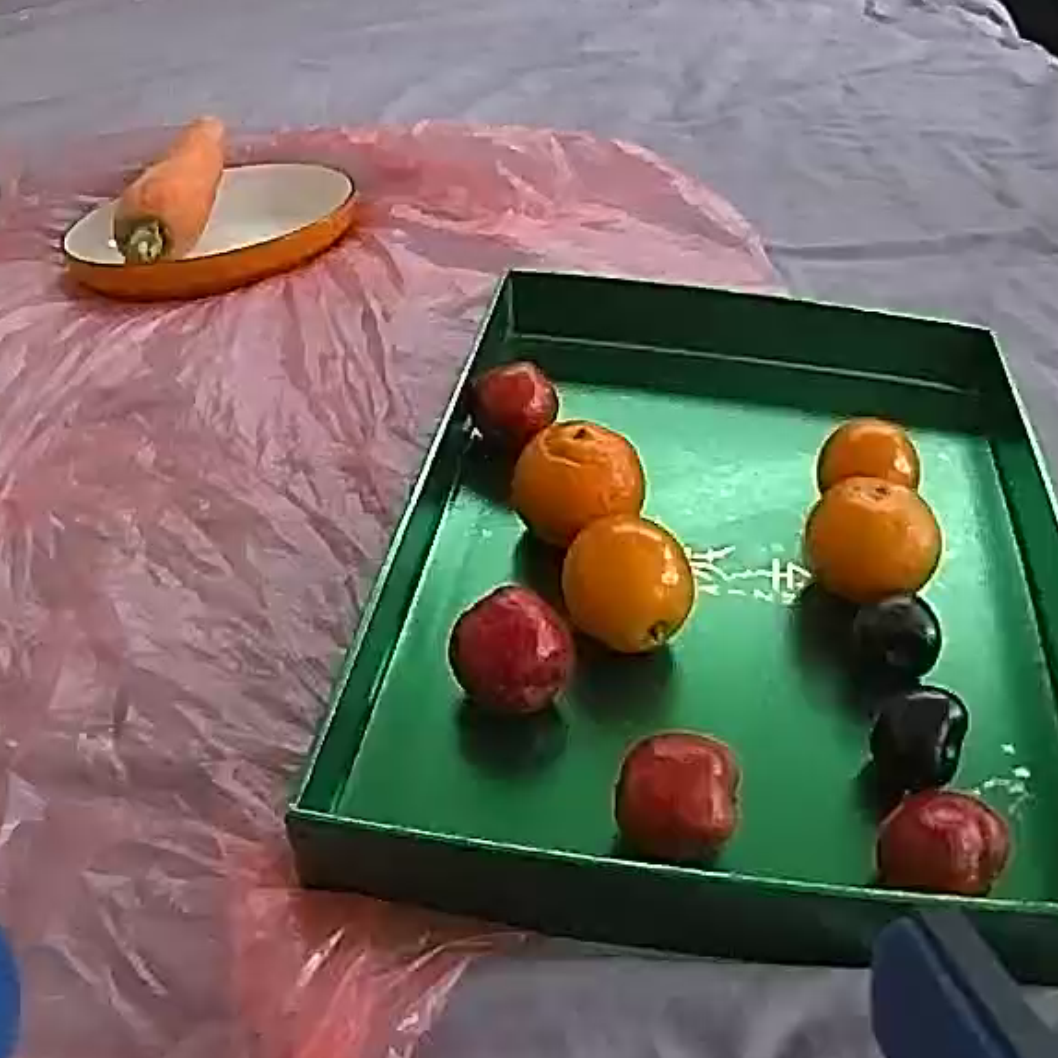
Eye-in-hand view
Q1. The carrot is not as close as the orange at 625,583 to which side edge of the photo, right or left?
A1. Right

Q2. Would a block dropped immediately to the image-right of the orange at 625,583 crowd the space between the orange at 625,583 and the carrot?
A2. No

